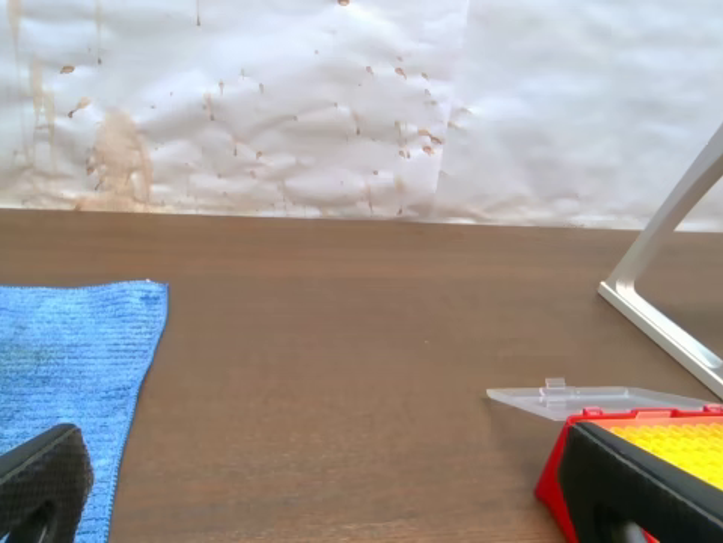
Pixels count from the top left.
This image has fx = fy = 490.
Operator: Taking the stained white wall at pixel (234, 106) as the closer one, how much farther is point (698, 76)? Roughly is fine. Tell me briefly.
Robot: About 121 millimetres.
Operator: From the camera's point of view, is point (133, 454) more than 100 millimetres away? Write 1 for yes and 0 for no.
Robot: 1
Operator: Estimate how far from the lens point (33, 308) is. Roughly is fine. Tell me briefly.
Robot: Maybe 378 millimetres.
